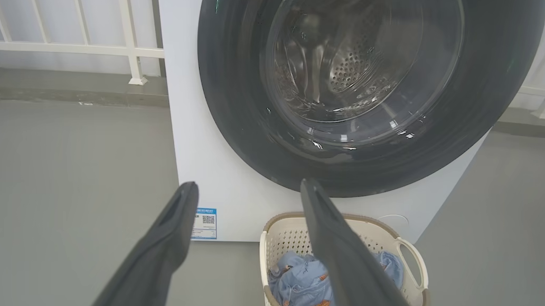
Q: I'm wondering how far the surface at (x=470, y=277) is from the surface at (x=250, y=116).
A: I get 66.3 centimeters.
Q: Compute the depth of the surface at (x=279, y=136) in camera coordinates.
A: Depth: 43.5 centimeters.
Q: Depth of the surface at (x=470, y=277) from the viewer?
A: It's about 64.4 centimeters away.
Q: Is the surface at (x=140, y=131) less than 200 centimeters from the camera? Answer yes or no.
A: Yes
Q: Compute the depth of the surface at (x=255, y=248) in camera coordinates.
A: Somewhere near 63.0 centimeters.
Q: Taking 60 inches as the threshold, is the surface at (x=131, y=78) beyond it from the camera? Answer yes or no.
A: No
